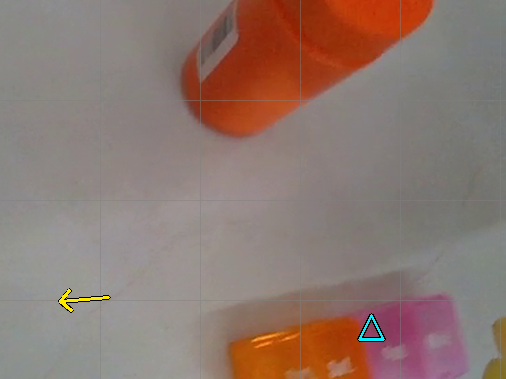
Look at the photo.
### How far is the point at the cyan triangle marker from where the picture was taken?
25.5cm

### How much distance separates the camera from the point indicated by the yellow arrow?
20.9cm

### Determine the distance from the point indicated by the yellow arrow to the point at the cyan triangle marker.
14.0cm

